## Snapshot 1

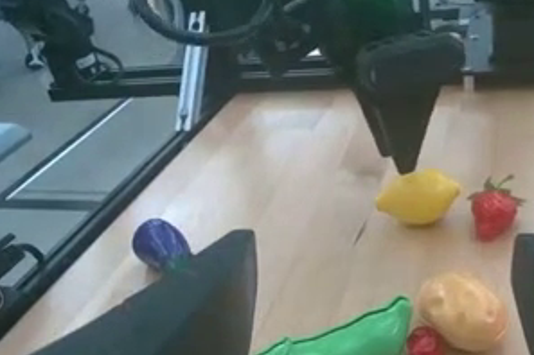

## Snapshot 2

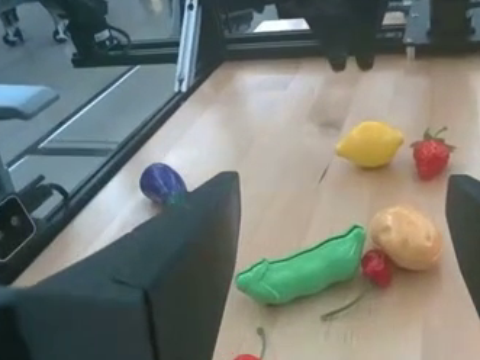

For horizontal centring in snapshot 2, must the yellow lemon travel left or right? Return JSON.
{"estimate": "left"}
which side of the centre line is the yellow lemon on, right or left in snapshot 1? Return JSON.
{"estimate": "right"}
